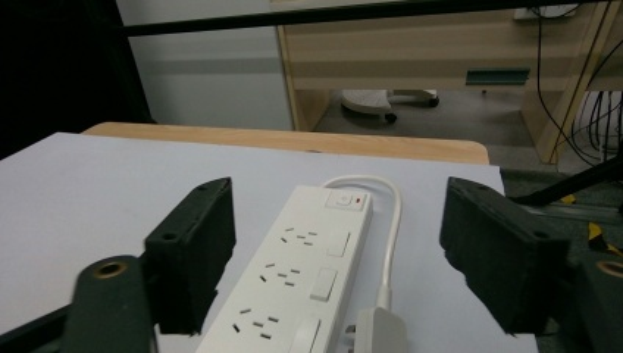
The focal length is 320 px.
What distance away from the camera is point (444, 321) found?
0.772ft

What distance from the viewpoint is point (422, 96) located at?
78.33 inches

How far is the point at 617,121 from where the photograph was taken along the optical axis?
1.300 m

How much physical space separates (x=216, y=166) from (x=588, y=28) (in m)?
1.351

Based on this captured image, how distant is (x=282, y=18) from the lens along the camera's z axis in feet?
3.623

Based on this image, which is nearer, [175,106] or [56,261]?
[56,261]

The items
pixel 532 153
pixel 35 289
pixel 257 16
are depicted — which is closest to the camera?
pixel 35 289

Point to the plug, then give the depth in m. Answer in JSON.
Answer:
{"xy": [378, 331], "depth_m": 0.199}

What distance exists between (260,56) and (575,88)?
130.3 centimetres

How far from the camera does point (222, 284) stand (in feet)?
0.941

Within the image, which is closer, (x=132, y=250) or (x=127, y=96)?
(x=132, y=250)

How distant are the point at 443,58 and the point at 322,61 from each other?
518 millimetres

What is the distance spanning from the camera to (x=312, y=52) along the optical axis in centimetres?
146.0

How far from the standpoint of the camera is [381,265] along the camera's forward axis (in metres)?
0.285

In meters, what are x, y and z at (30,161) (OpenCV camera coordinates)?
(-0.499, -0.027, 0.564)

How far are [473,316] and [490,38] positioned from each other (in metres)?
1.283

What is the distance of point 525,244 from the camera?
6.7 cm

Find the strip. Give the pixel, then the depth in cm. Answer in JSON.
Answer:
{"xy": [294, 287], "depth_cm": 24.6}

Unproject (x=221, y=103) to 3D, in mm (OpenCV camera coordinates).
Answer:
(-487, -393, 1730)
